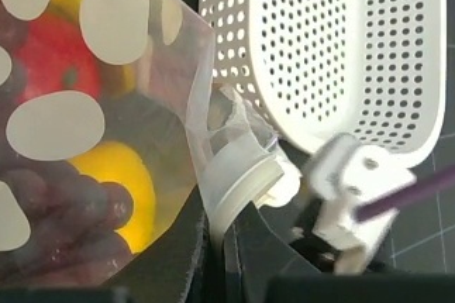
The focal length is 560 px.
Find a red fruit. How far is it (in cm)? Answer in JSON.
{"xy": [54, 54], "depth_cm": 20.4}
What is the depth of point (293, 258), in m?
0.09
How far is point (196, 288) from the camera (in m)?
0.09
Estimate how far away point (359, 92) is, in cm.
51.9
